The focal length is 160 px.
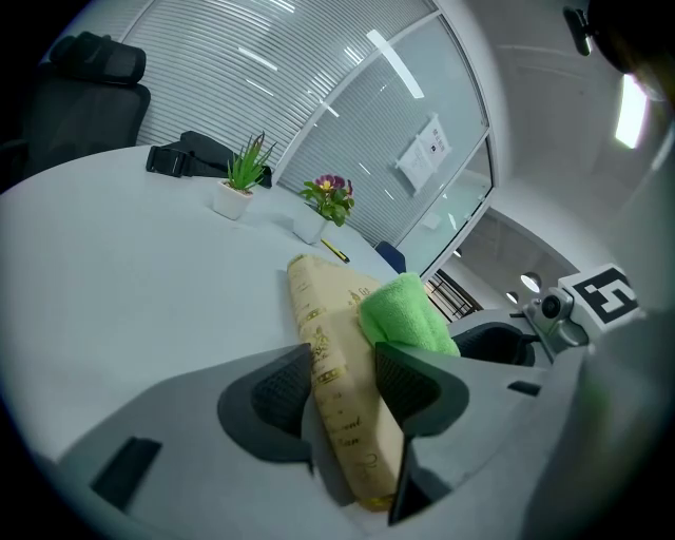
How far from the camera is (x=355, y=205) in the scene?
0.95 meters

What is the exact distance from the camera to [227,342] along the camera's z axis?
92 millimetres

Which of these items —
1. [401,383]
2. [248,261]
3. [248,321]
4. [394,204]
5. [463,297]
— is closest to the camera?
[401,383]

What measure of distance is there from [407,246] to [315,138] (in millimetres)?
1205

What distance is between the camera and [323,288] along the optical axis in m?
0.14

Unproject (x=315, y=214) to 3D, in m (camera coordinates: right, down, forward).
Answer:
(-0.047, -0.104, 0.300)

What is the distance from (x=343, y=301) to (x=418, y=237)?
5.157ft

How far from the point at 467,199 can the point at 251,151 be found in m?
2.21

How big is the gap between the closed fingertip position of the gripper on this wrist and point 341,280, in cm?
8.0

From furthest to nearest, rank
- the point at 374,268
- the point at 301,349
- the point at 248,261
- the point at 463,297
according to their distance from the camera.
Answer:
the point at 463,297
the point at 374,268
the point at 248,261
the point at 301,349

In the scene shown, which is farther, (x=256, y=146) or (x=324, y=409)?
(x=256, y=146)

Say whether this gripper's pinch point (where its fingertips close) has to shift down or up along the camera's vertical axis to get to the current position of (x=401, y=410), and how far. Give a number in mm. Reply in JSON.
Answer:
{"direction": "down", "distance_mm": 20}

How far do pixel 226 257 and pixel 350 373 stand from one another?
6.54 inches

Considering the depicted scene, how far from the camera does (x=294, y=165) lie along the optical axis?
68.0 centimetres

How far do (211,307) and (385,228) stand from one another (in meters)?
1.21

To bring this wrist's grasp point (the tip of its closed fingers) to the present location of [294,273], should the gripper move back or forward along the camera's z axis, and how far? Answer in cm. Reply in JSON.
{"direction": "forward", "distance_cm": 5.7}

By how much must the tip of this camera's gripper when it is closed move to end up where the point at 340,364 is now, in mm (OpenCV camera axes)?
(-8, 8, -19)

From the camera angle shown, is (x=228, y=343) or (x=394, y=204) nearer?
(x=228, y=343)

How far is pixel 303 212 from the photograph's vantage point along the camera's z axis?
0.31 metres

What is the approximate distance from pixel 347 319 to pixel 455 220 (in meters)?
2.14

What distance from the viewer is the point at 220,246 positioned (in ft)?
0.53

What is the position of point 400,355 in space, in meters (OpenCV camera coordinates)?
(0.030, 0.043, 0.069)

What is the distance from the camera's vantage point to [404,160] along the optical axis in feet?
2.78

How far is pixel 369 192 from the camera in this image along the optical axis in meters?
0.93

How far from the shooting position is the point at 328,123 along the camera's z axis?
60.3 centimetres

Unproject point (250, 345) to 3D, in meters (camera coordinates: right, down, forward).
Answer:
(-0.066, 0.058, 0.102)

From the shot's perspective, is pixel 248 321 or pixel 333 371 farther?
pixel 248 321
